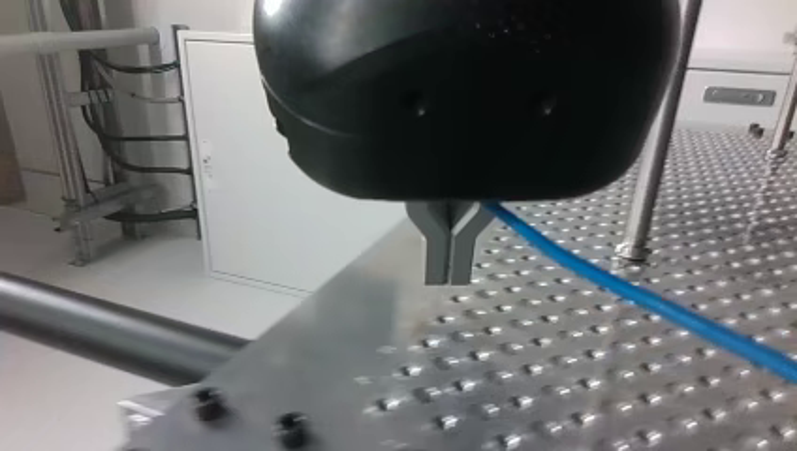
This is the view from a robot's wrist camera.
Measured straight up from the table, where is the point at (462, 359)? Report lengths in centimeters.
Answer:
Its height is 0.0 centimetres.
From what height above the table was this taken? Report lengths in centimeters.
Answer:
It's 12.4 centimetres up.
